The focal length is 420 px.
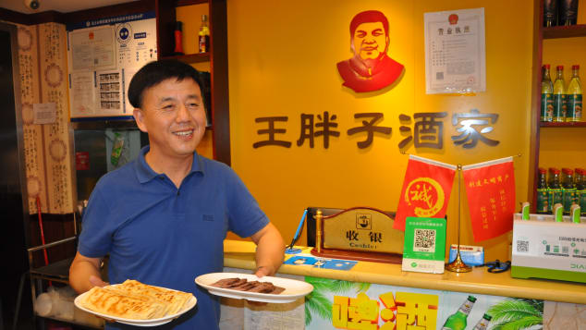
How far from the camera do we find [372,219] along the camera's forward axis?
190 cm

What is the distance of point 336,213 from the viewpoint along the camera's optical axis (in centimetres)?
197

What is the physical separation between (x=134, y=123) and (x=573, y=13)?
11.5ft

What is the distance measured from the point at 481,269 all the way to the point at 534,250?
0.73ft

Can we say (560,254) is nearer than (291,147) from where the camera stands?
Yes

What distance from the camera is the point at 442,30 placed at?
3.07m

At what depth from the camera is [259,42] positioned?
3627 mm

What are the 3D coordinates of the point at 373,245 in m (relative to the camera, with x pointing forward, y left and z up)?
(1.90, -0.36, -0.36)

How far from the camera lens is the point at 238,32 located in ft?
12.1

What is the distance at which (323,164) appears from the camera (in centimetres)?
350

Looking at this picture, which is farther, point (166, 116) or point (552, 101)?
point (552, 101)

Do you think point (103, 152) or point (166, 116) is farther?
point (103, 152)

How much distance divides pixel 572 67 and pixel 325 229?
83.0 inches

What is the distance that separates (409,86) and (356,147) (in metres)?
0.62

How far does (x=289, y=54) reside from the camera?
3.54 m

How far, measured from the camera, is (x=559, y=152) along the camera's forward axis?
9.61 ft

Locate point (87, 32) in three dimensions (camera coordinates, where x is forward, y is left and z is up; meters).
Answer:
(4.24, 2.08, 1.33)

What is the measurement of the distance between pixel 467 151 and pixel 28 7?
12.8 feet

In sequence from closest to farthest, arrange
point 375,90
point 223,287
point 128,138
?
1. point 223,287
2. point 375,90
3. point 128,138

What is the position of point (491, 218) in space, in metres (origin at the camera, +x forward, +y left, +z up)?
(1.67, -0.79, -0.21)

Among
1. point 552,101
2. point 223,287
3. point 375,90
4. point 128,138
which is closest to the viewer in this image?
point 223,287

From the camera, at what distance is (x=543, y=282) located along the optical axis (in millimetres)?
1538

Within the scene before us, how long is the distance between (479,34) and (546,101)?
660 millimetres
